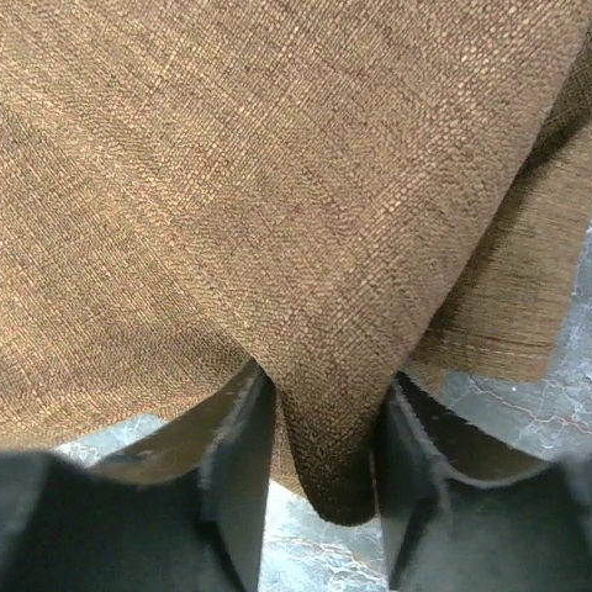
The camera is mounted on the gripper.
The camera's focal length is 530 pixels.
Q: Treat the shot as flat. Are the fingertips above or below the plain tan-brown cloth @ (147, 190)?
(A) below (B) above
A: (A) below
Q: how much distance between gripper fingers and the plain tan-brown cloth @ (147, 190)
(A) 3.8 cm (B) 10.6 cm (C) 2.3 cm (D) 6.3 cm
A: (D) 6.3 cm
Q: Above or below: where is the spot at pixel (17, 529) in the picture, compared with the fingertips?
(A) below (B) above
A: (A) below
